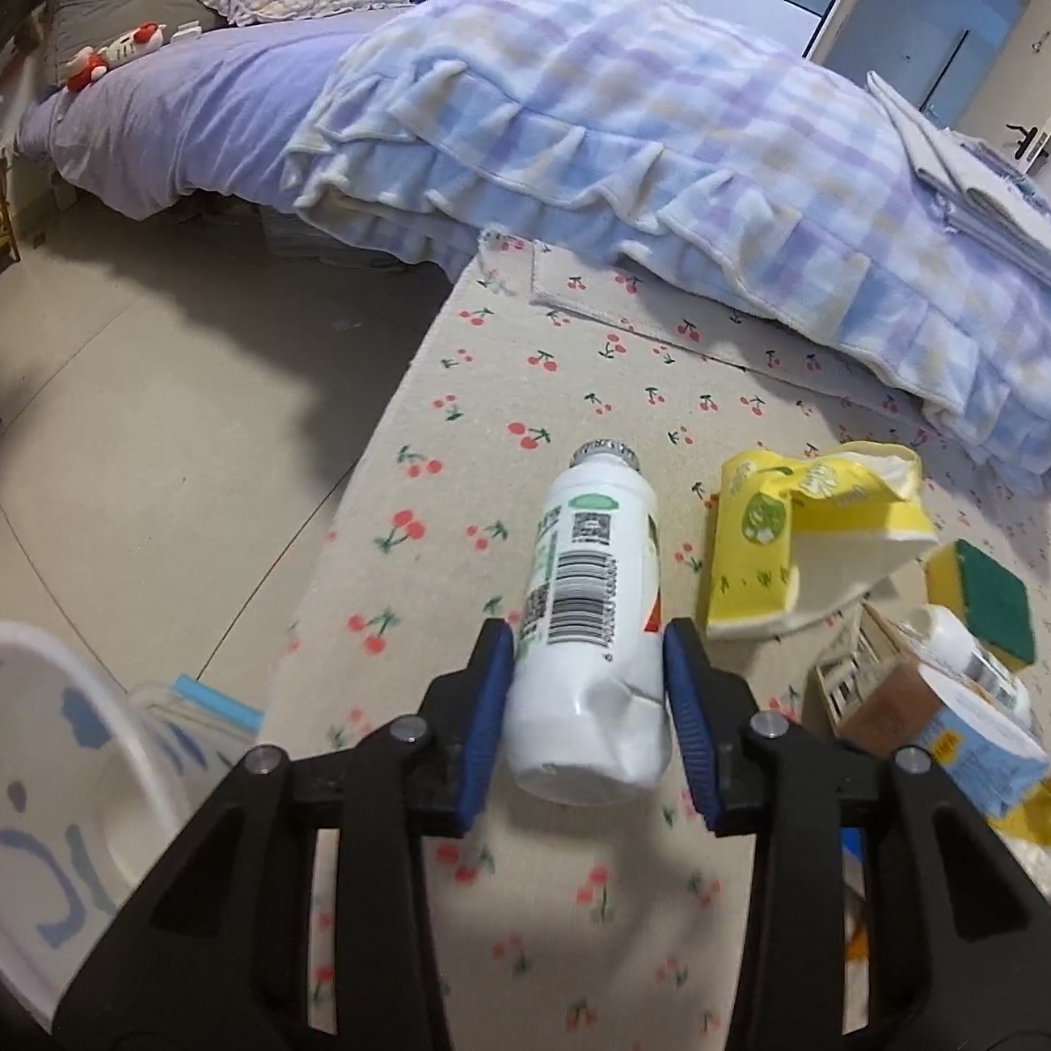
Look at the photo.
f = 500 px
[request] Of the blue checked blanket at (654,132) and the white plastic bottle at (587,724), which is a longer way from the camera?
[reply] blue checked blanket
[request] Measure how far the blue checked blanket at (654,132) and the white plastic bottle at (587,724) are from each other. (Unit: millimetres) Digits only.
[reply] 293
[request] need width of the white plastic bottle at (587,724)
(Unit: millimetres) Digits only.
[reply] 33
